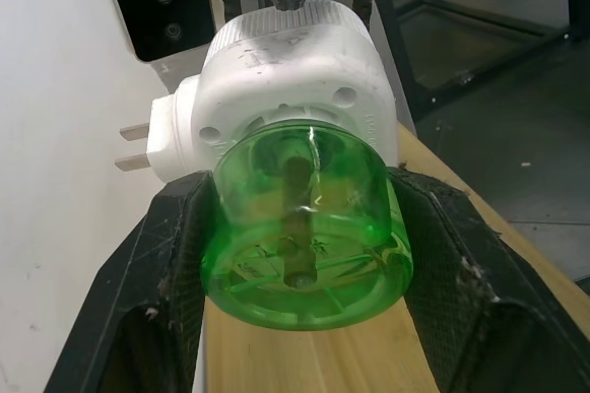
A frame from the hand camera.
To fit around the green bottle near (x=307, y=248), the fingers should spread 38 millimeters.
